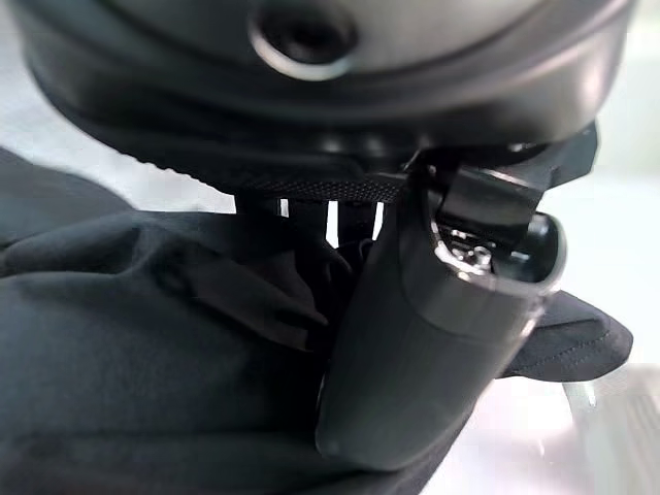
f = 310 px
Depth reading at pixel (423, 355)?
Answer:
~6.5 cm.
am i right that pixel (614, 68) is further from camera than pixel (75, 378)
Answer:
Nope.
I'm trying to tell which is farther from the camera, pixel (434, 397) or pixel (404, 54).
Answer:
Pixel (434, 397).
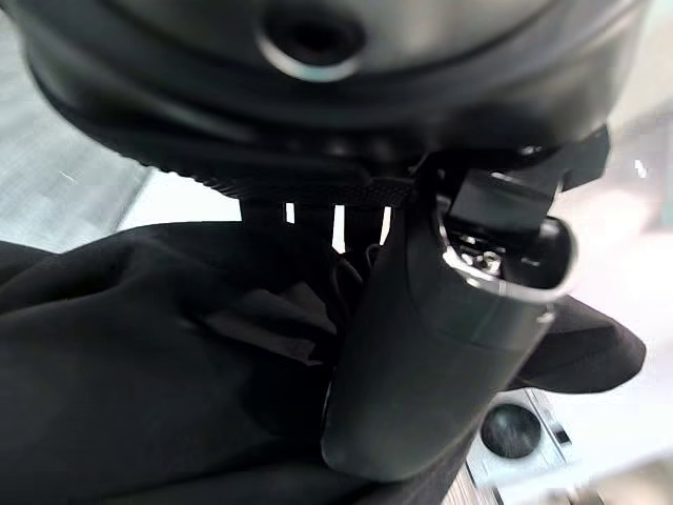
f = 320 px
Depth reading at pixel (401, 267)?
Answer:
~6.2 cm.
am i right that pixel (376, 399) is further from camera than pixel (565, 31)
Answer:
Yep.
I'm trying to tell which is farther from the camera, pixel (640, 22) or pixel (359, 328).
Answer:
Pixel (359, 328).
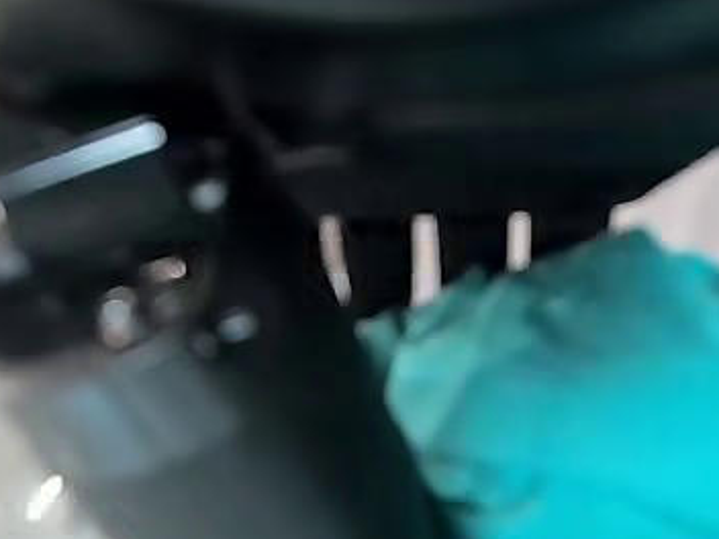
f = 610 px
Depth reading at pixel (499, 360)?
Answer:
~9.4 cm.
